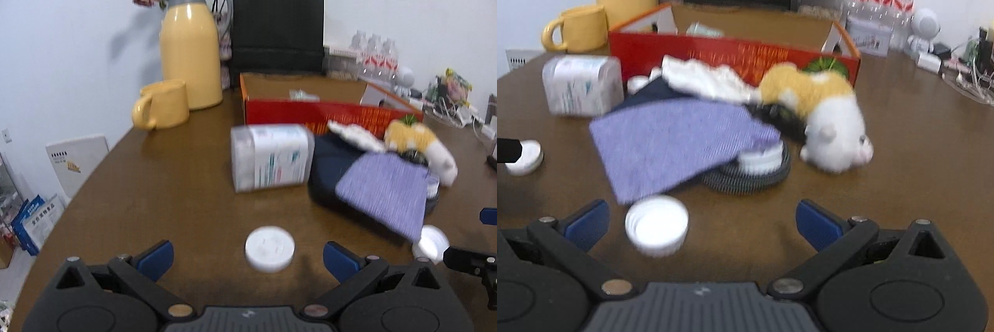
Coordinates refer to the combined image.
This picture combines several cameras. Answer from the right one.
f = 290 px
<question>Judging by the image, how wide do you think the upturned white screw cap at (656, 230) is? Report lengths in centimeters.</question>
<answer>4.2</answer>
<question>From the camera, how far is the orange-and-white plush toy at (827, 111)? Report lengths in centimeters.</question>
<answer>24.5</answer>
<question>Depth to the upturned white screw cap at (656, 230), please. Report lengths in centimeters.</question>
<answer>17.7</answer>
<question>In terms of distance to the camera, which is greater: the white lid at (761, 157) or the white cloth at (705, 80)?</question>
<answer>white cloth</answer>
